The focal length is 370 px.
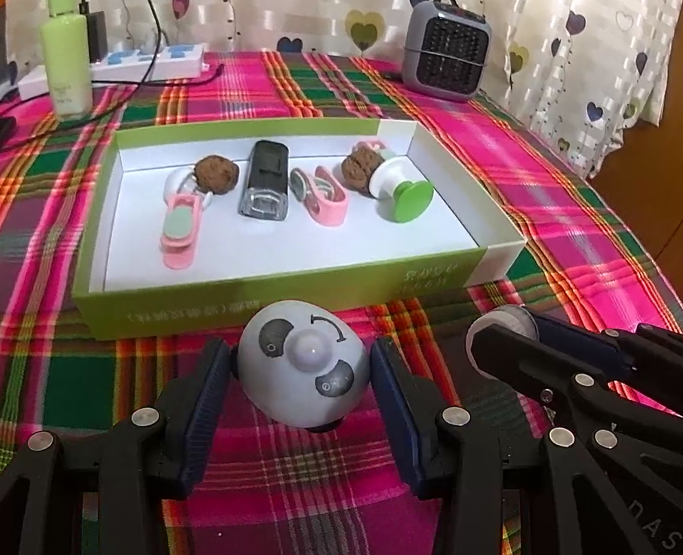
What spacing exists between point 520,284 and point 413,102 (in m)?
0.296

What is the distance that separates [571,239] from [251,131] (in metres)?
0.286

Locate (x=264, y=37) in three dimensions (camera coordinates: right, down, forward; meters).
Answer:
(-0.112, -0.373, 0.476)

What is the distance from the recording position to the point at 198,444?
76mm

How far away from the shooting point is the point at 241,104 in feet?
1.075

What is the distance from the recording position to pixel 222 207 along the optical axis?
223 millimetres

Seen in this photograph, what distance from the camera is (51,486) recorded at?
0.047m

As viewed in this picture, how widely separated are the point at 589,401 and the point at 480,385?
3.74 inches

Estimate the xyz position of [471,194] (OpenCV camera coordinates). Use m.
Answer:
(0.093, -0.057, 0.245)

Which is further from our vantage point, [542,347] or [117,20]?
[117,20]

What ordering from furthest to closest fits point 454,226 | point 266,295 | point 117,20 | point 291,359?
1. point 117,20
2. point 454,226
3. point 266,295
4. point 291,359

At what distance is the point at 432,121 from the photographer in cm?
38.6

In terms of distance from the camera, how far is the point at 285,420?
4.40 inches

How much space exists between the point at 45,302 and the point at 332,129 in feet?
0.757

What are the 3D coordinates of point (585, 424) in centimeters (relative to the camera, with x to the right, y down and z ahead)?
(6.9, 4.1, 8.0)

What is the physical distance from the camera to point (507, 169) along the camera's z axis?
345 millimetres

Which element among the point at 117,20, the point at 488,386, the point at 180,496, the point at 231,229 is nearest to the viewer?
the point at 180,496

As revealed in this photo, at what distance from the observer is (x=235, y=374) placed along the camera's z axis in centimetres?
12.0

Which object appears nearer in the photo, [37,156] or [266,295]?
[266,295]

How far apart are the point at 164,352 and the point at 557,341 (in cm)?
17.1

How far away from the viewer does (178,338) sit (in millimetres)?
159

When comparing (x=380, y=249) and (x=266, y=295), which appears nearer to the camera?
(x=266, y=295)

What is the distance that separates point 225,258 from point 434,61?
391mm
